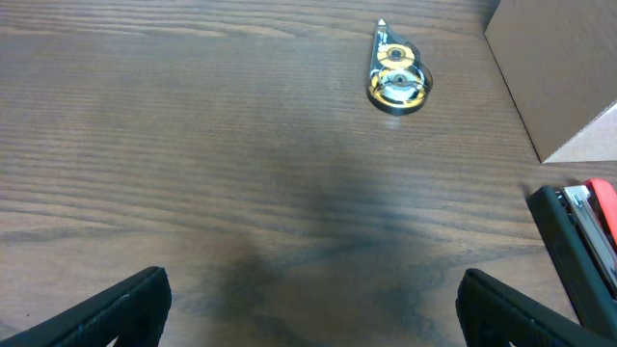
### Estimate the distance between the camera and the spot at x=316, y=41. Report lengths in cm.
It's 27.1 centimetres away.

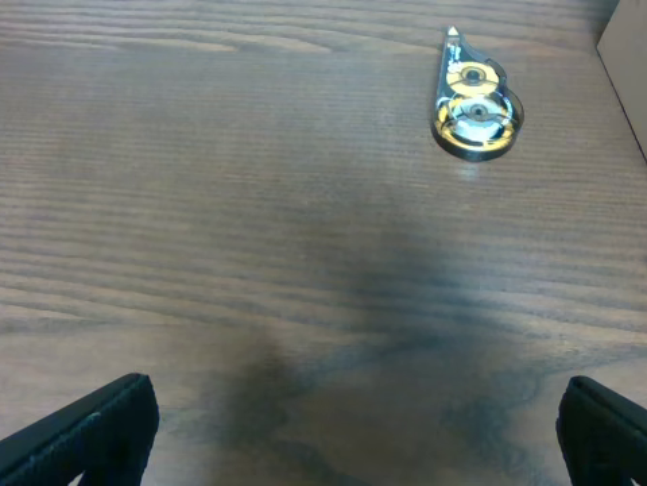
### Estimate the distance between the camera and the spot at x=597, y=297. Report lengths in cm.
It's 18.3 centimetres away.

